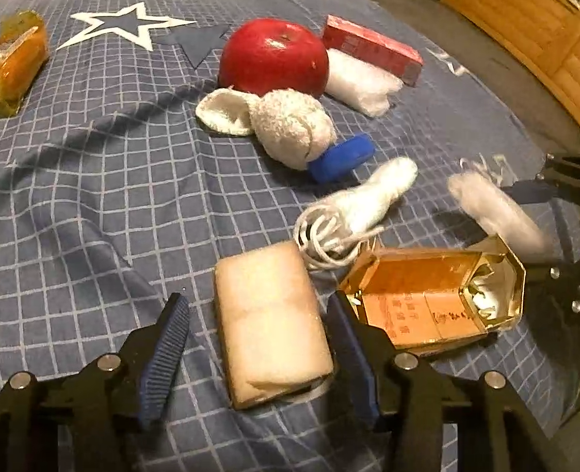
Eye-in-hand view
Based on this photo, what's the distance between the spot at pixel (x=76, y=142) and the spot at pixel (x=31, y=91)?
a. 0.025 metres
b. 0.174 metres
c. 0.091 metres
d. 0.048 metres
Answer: c
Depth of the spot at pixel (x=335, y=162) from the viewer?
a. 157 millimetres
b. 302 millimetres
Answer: a
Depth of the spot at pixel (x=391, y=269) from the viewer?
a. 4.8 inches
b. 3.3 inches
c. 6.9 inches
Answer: a
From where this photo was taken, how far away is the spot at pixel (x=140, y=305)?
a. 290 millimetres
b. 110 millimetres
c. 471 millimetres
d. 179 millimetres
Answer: b
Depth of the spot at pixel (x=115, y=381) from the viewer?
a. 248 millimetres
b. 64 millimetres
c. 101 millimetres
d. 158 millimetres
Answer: b
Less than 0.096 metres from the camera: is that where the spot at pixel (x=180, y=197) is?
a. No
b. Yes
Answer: a
